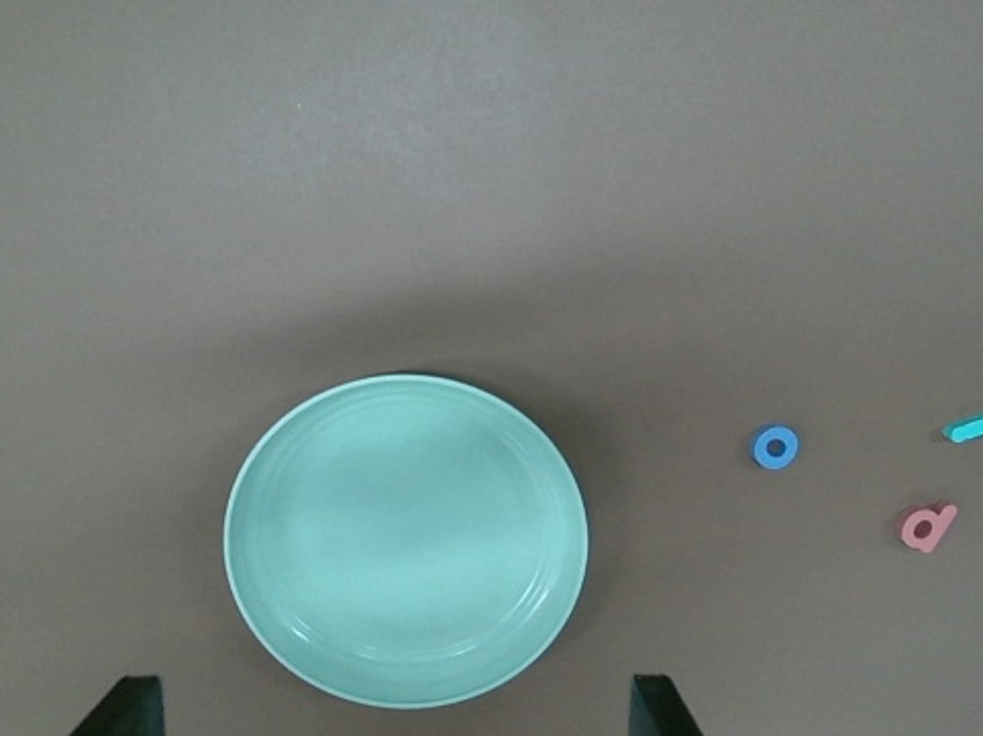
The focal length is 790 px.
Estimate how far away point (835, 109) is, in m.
0.41
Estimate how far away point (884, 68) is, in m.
0.40
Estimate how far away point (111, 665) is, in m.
0.47
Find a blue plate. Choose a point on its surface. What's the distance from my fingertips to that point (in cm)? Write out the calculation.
Where the fingertips would meet: at (399, 692), depth ≈ 16.4 cm
Blue plate: at (408, 522), depth ≈ 44.8 cm
Ahead = object depth - fingertip depth = 44.8 - 16.4 = 28.4 cm
Right of the fingertips ≈ -1.2 cm
Down from the fingertips ≈ 1.1 cm
Total distance = sqrt(ahead^2 + right^2 + down^2) = sqrt(28.4^2 + (-1.2)^2 + 1.1^2) = 28.4 cm
